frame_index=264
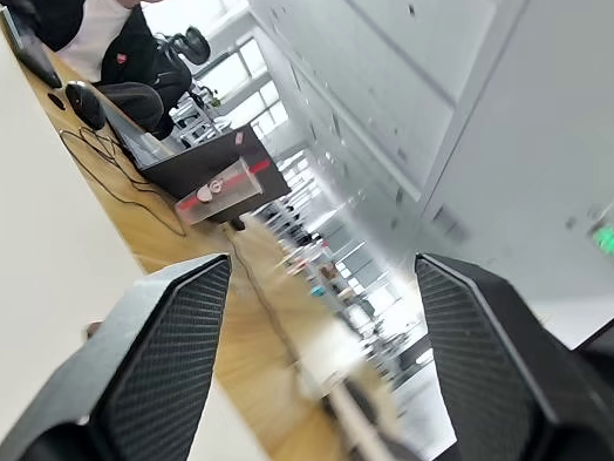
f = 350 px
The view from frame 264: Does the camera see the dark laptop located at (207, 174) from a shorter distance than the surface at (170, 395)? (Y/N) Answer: N
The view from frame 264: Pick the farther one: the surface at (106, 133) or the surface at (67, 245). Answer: the surface at (106, 133)
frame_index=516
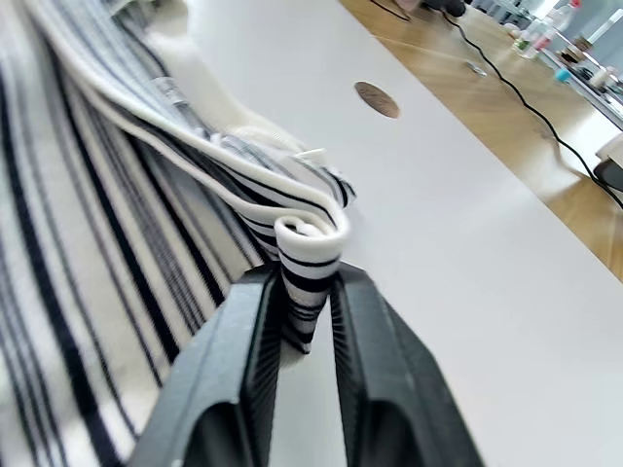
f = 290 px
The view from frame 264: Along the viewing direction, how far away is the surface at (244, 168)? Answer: 29.3 in
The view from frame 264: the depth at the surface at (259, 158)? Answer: 29.9 in
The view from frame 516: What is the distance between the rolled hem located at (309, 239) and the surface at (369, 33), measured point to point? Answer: 16.9 in
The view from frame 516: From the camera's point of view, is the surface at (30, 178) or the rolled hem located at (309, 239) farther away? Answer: the surface at (30, 178)
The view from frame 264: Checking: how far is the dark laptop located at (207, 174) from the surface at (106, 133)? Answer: 7.5 in
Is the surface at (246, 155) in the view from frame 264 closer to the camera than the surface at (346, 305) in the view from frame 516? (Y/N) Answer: N
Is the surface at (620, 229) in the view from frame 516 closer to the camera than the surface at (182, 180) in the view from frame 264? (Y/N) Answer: Y
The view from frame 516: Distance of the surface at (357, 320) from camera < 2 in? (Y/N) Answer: N
